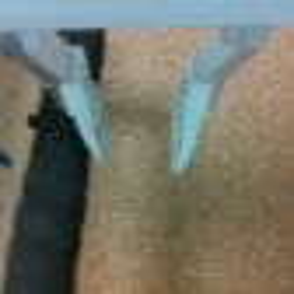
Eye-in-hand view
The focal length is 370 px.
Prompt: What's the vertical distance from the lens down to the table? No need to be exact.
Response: ~32 centimeters.

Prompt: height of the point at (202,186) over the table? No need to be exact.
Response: ~0 centimeters.

